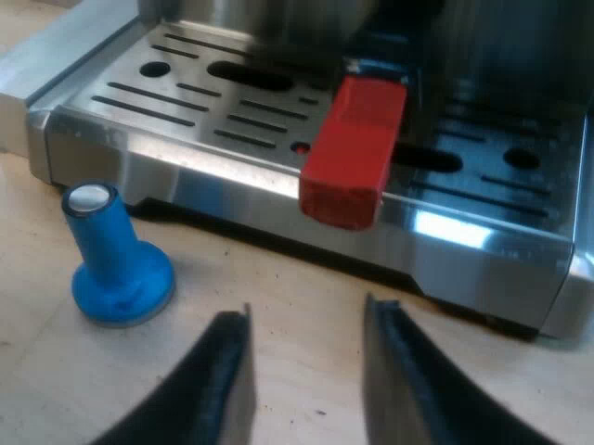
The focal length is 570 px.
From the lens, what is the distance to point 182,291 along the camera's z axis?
0.308 meters

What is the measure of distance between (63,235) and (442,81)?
24.5 cm

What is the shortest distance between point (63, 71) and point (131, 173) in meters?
0.101

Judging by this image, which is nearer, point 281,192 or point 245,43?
point 281,192

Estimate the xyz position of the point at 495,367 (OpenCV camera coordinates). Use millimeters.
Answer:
(93, 66, 280)

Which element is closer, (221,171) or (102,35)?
(221,171)

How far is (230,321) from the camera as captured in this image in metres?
0.108

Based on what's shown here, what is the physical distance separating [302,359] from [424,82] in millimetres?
187

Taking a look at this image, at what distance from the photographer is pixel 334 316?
11.74 inches

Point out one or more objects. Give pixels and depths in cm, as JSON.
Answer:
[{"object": "blue tamper", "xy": [116, 264], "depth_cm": 27.2}, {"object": "drip tray", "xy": [186, 139], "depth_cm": 31.1}]

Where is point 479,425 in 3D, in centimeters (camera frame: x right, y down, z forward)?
(2.2, 2.5, 7.4)

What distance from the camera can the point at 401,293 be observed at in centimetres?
30.9

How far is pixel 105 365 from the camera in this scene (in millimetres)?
276

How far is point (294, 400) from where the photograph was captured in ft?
0.872

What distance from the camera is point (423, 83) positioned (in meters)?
0.350

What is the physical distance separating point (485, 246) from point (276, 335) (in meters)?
0.112

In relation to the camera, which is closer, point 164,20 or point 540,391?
point 540,391

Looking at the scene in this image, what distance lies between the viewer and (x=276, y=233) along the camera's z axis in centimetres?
30.0
